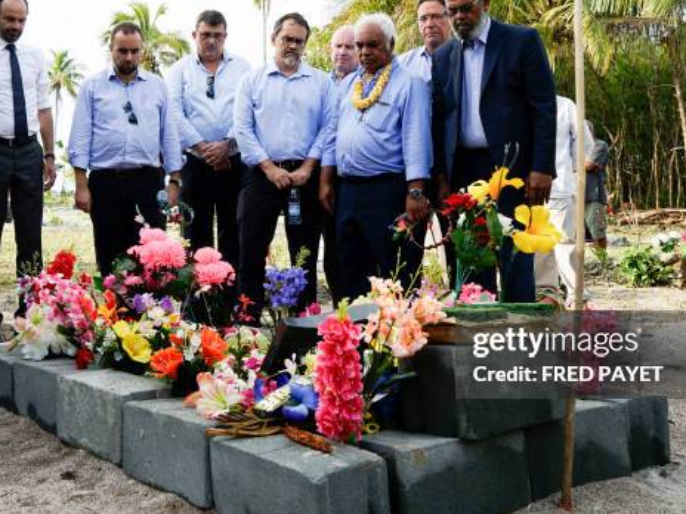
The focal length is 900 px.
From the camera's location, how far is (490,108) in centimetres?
374

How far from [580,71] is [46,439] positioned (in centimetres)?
242

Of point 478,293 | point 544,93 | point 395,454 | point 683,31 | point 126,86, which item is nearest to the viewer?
point 395,454

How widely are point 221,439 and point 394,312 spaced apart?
2.05 feet

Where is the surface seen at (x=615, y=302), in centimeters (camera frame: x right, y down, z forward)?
(227, 38, 742)

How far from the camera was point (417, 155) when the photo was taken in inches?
154

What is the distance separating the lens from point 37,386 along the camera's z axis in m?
3.73

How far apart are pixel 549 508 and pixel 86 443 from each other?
5.46 feet

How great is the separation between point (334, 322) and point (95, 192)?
9.42 ft

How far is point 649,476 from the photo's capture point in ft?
9.92

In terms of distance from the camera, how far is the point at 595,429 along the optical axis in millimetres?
2924

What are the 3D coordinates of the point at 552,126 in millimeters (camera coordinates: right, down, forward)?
(864, -540, 3683)

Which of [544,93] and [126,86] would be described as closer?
[544,93]

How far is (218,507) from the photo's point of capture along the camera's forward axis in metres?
2.65

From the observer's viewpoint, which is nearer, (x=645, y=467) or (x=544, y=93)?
(x=645, y=467)

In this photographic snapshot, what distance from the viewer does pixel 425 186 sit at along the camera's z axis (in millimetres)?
3958

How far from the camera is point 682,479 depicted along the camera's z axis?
2995mm

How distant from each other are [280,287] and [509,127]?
1271 millimetres

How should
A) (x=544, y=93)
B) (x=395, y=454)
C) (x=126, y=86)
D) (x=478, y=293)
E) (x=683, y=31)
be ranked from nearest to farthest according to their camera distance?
1. (x=395, y=454)
2. (x=478, y=293)
3. (x=544, y=93)
4. (x=126, y=86)
5. (x=683, y=31)

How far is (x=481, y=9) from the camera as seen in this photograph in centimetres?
374

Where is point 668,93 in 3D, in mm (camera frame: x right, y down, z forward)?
(8587, -4303, 23368)

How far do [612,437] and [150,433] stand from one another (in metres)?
1.52

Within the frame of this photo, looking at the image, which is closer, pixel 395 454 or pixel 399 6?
pixel 395 454
